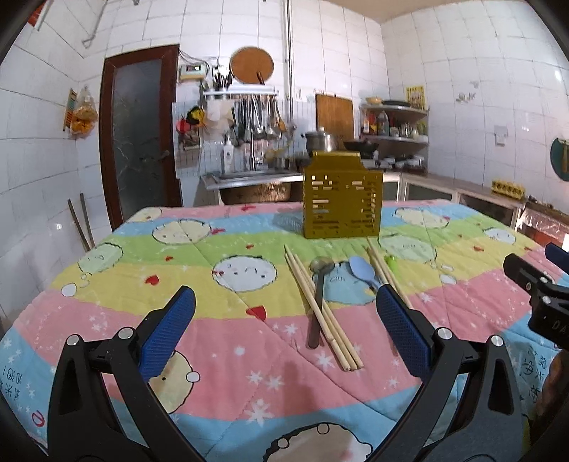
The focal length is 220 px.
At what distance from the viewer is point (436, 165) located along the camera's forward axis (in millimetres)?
1775

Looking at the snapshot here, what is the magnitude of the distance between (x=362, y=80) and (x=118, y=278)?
2550 mm

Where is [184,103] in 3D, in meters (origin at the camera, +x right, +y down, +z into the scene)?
(-0.752, -0.917, 1.338)

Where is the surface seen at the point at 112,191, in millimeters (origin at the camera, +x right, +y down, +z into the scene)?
(-1337, -275, 1313)

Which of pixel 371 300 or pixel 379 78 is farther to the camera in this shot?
pixel 379 78

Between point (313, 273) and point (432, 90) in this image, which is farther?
point (432, 90)

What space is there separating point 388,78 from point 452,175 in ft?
4.519

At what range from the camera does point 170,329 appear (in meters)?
0.077

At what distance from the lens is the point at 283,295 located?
10.18 inches

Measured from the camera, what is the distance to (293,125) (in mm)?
1664

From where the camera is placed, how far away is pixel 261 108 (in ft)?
5.090

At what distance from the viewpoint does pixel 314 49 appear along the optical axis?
5.147 ft

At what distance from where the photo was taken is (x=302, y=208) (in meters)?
0.579

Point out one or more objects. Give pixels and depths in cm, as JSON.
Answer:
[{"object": "metal spoon", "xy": [318, 290], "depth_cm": 25.7}, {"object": "sink", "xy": [256, 180], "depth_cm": 117.0}, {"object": "brown door", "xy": [138, 132], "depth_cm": 127.8}, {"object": "light blue spoon", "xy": [362, 269], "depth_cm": 29.2}, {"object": "gold slotted utensil holder", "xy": [343, 201], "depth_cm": 39.6}]

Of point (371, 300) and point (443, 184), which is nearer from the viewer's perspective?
point (371, 300)

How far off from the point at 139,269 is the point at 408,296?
39.3 cm

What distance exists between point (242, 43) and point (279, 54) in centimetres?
34.0

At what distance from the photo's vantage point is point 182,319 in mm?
89
